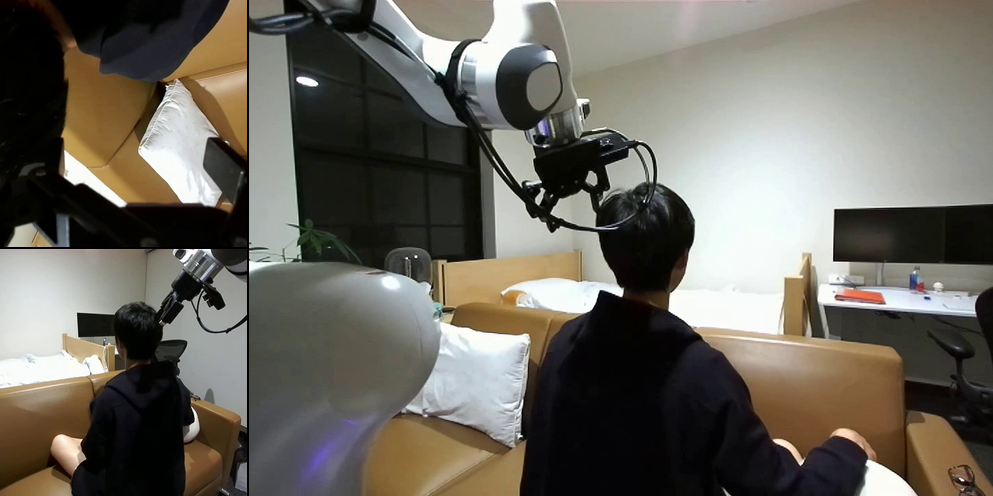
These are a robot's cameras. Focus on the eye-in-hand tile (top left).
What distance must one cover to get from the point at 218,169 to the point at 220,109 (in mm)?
1104

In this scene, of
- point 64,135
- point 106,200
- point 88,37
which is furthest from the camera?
point 64,135

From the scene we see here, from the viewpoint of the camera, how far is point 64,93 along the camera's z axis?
0.255 meters

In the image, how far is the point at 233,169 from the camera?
0.457ft

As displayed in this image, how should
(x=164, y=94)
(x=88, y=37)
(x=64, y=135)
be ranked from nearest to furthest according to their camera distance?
1. (x=88, y=37)
2. (x=64, y=135)
3. (x=164, y=94)

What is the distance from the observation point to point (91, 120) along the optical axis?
987 mm

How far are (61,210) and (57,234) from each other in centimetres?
1.4

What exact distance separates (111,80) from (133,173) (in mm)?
422

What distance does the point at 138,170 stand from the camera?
1.182m

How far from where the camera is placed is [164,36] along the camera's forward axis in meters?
0.337

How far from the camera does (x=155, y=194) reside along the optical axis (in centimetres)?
129.8

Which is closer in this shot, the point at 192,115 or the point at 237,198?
the point at 237,198

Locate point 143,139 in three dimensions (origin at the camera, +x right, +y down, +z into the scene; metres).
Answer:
(0.073, 0.062, 1.020)

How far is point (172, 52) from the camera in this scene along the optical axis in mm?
379

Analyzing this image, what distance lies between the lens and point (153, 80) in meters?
0.441

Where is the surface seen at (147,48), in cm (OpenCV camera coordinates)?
(3.1, -9.9, 34.9)

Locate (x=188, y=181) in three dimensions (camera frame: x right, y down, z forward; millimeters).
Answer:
(260, 236, 1114)

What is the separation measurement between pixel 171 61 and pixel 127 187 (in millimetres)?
881

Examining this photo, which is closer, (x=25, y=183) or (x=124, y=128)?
(x=25, y=183)

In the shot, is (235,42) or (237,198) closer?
(237,198)

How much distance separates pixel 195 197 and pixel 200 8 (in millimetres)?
988

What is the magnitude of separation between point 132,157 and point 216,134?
1.353 feet

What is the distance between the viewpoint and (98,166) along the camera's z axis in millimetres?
1080
